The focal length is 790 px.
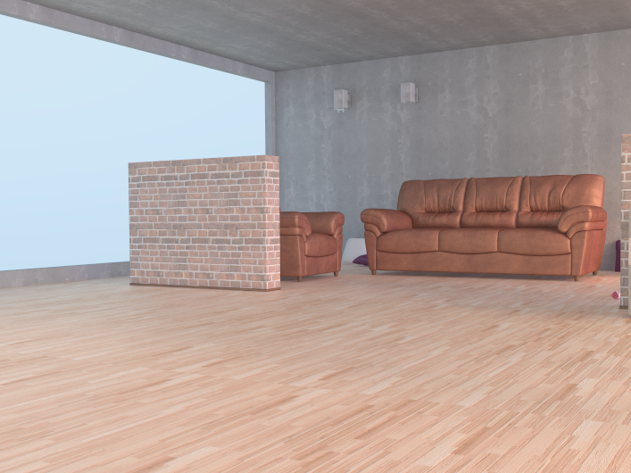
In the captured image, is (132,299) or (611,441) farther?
(132,299)

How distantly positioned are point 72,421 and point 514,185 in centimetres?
631

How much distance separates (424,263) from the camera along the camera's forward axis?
7.52 metres

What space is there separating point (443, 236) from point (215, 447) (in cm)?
566

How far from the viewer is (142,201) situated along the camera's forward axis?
6724 millimetres

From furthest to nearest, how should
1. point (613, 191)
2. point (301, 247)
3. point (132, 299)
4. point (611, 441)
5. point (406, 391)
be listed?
point (613, 191), point (301, 247), point (132, 299), point (406, 391), point (611, 441)

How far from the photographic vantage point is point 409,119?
9.43m

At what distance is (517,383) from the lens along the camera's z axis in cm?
272

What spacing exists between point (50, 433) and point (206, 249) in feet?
14.2

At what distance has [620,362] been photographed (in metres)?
3.09

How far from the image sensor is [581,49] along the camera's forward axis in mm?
8449

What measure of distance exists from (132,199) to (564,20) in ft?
14.8

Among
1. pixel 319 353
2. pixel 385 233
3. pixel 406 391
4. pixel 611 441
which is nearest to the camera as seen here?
pixel 611 441

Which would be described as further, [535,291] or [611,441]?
[535,291]

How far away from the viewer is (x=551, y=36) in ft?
27.9

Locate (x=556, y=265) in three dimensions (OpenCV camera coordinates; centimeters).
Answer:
(209, 25, 691)

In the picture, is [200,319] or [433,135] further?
[433,135]

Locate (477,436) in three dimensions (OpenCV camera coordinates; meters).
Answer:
(0.42, 0.52, 2.06)

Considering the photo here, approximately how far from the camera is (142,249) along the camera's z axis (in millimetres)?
6736

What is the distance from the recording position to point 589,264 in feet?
23.2

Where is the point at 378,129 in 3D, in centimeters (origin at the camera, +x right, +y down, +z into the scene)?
(77, -129, 963)

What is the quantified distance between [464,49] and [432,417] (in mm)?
7427

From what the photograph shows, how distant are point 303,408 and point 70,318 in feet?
8.51
